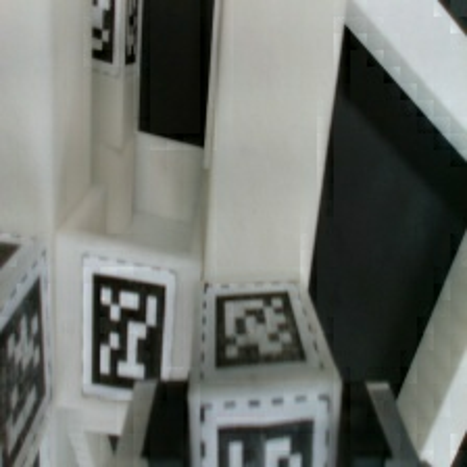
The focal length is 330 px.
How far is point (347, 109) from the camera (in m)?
0.191
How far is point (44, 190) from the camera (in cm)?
8.0
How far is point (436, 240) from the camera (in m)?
0.208
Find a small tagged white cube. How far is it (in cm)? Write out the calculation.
Location: (128, 307)
Endpoints: (84, 328), (171, 328)
Apparent size = 171 - 84 = 87 px
Physical size ≈ 2.3 cm
Depth = focal length · physical size / apparent size = 330 · 2.3 / 87 = 8.7 cm
